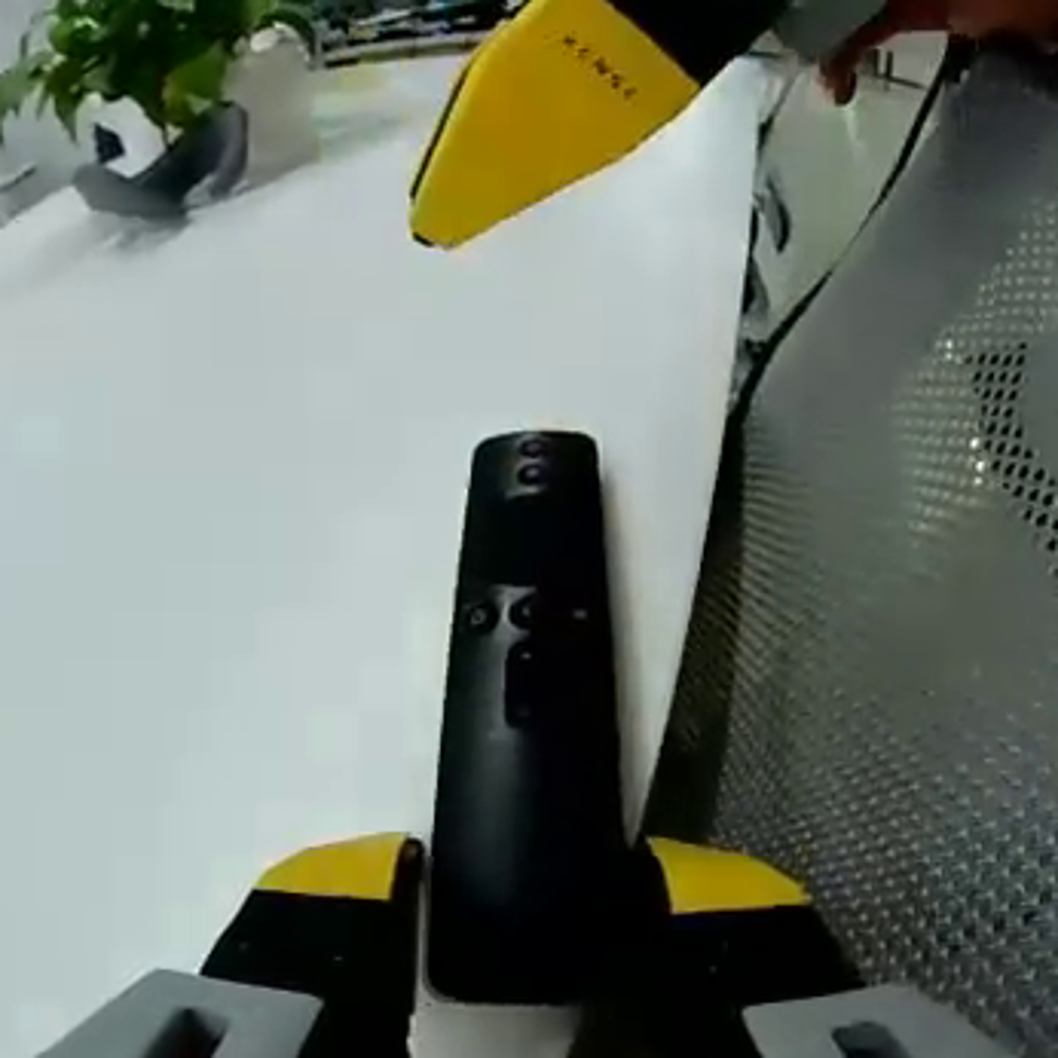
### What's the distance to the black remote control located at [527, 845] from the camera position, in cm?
~10.7 centimeters

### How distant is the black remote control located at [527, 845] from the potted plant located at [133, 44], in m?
~0.683 meters

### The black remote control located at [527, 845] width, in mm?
~36 millimeters

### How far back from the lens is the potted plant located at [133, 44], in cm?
~38.8 centimeters

